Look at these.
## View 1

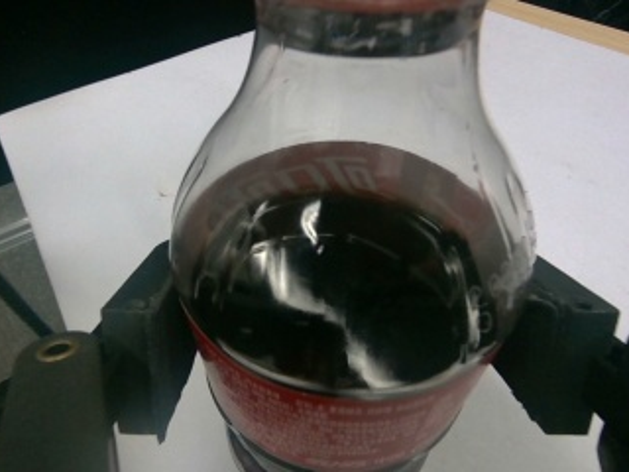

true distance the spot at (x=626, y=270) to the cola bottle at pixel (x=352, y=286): 23 centimetres
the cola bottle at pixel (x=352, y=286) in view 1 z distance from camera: 7 centimetres
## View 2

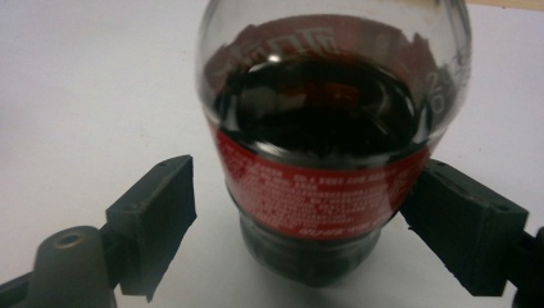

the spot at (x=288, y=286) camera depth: 13 centimetres
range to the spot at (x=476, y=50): 23 centimetres
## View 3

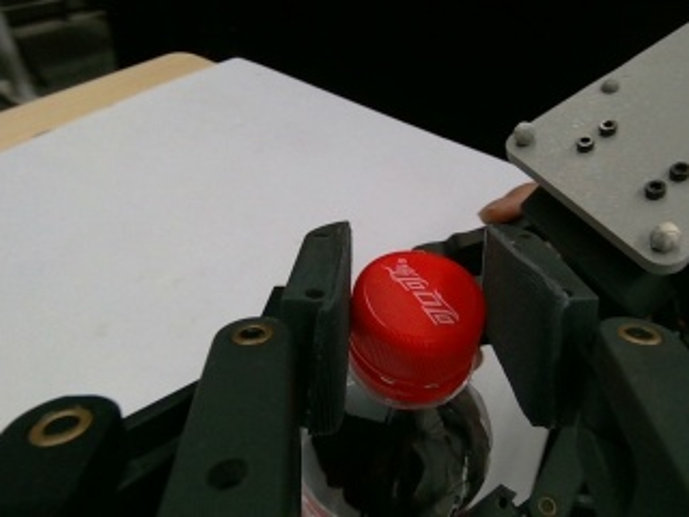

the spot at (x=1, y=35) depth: 149 centimetres
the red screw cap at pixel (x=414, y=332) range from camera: 9 centimetres
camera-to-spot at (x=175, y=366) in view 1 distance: 8 centimetres
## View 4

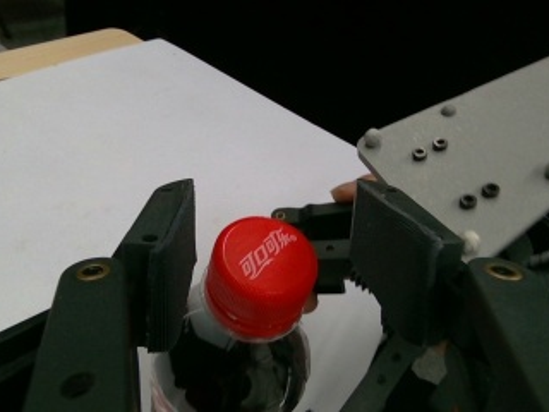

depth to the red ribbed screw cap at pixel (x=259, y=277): 9 centimetres
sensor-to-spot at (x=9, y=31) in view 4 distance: 157 centimetres
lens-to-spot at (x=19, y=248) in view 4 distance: 28 centimetres
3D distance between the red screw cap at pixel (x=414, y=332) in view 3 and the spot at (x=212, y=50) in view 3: 144 centimetres
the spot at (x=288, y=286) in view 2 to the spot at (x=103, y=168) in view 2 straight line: 14 centimetres
